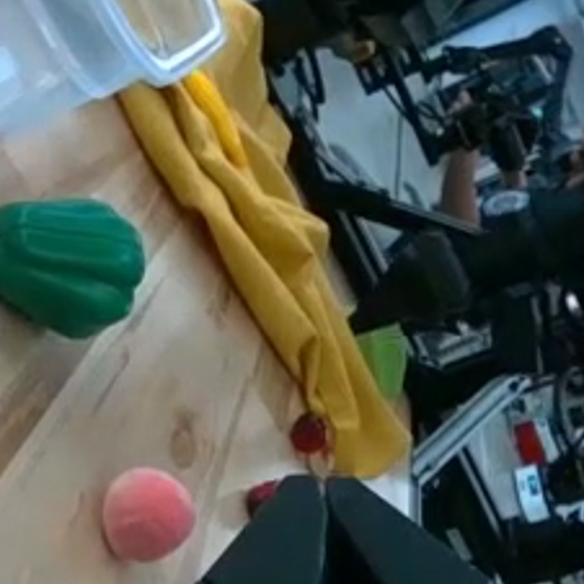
Prompt: With col = 1 - int(2 * x / width), which index would the red ball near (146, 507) get, column 1 or column 0?
Response: column 1

Prompt: To get the red ball out of the picture by the longest sideways route, do I slide it left or right?
Response: right

